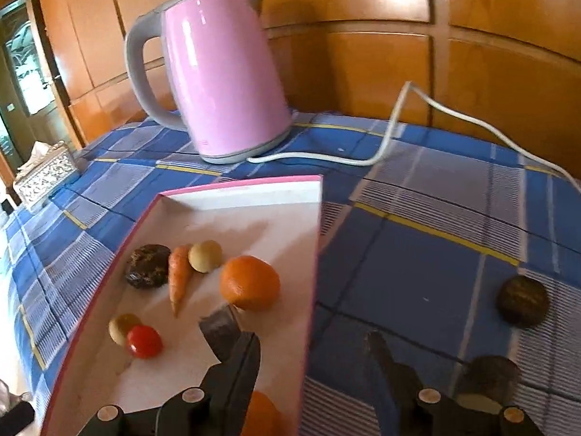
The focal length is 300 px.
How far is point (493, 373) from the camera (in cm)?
13.1
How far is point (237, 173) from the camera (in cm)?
35.2
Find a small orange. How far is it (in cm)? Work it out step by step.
Position in the image: (248, 281)
Edges: (221, 271), (277, 296)
Span in pixels = sqrt((277 - 221)^2 + (296 - 271)^2) = 61 px
Real span ≈ 4.1 cm
Distance from the camera = focal length * real span / span in pixels = 300 * 4.1 / 61 = 20.2 cm
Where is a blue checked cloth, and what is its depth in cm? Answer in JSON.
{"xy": [425, 233], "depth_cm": 24.8}
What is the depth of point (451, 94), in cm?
34.0
